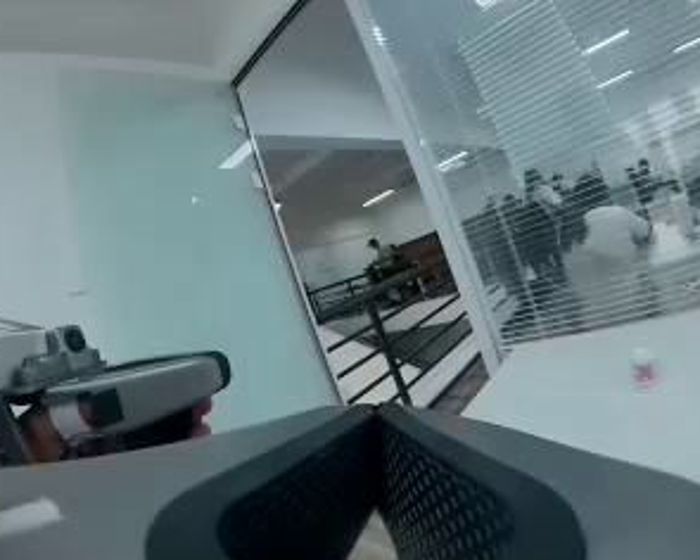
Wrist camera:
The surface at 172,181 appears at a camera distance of 149 centimetres.
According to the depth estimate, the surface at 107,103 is 135 centimetres from the camera.
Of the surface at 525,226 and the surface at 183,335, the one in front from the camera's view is the surface at 525,226.
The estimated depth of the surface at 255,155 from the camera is 177 centimetres.
